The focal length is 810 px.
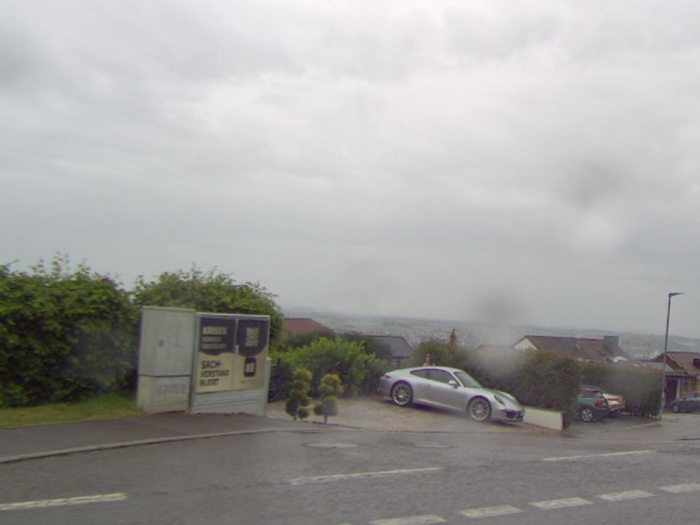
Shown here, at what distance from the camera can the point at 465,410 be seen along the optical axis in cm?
2312

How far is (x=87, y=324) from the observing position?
13390mm

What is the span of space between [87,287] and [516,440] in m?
7.40

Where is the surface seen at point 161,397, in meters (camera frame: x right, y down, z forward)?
(-2.73, 1.94, 12.43)

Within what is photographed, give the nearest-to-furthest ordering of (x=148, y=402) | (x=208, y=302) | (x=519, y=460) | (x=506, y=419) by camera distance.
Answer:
(x=519, y=460)
(x=148, y=402)
(x=208, y=302)
(x=506, y=419)

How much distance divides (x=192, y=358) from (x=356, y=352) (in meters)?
12.0

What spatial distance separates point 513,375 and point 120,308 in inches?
585

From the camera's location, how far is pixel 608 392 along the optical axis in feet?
121

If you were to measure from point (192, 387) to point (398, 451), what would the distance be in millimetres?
5336

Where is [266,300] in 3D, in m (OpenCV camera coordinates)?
(-1.48, 0.70, 15.48)

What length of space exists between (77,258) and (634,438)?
914 centimetres

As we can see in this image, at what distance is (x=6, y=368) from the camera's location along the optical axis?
13.1 meters

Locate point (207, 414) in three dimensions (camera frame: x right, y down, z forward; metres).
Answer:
(-2.11, 2.22, 12.61)

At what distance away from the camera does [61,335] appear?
1339 cm

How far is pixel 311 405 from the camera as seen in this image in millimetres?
14990

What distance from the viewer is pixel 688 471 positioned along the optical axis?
7.31 meters

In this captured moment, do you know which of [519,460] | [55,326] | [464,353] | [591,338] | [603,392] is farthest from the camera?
[591,338]

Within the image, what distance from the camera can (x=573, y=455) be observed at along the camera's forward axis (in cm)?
820

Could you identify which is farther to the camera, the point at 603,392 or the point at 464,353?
the point at 603,392

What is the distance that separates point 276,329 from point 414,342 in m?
12.3

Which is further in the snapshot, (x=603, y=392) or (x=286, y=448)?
(x=603, y=392)

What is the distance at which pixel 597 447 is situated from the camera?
8833 mm

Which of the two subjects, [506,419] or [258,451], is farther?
[506,419]
